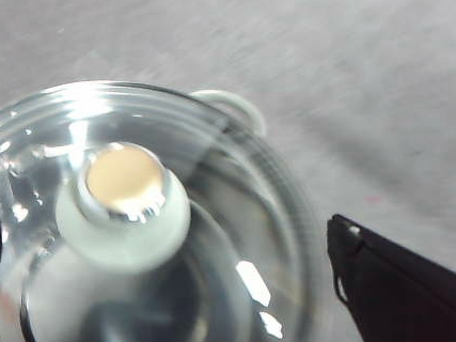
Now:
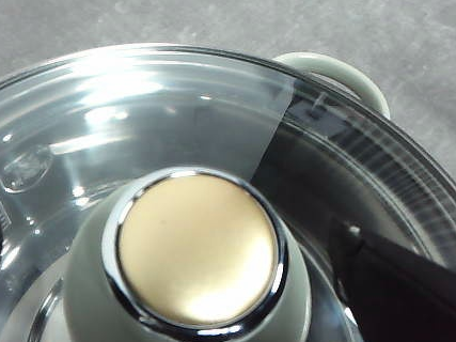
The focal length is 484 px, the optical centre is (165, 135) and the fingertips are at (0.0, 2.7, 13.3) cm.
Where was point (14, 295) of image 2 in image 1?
[24, 244]
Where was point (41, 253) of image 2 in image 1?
[40, 217]
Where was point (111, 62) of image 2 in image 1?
[84, 92]
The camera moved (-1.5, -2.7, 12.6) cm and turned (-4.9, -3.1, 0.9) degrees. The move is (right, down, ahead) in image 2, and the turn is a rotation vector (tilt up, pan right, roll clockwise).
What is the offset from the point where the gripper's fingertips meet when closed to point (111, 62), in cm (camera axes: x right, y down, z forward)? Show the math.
Same point in image 1: (84, 92)
Lens distortion: small, but the point shifts too little to triangulate reliably
Depth ≈ 22.9 cm
Right of the camera = (x − centre x) × depth ÷ focal length = (111 − 165) × 22.9 ÷ 484 = -2.6 cm
Down from the camera = (y − centre y) × depth ÷ focal length = (62 − 135) × 22.9 ÷ 484 = -3.5 cm
Offset = (right, down, depth) − fingertips = (-2.6, -3.5, 22.9) − (0.0, 2.7, 13.3) = (-2.6, -6.2, 9.6) cm
Between the fingers? no
